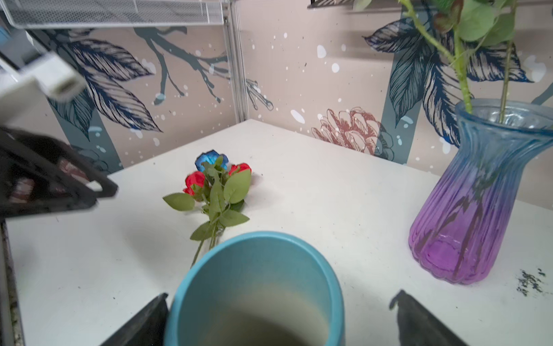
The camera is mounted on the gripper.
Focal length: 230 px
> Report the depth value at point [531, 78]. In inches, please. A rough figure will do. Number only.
16
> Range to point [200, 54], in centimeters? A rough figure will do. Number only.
78
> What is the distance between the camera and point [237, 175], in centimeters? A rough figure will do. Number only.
44
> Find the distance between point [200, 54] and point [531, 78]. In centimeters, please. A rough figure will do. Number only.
84
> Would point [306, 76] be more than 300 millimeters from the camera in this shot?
Yes
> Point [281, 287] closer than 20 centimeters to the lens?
Yes
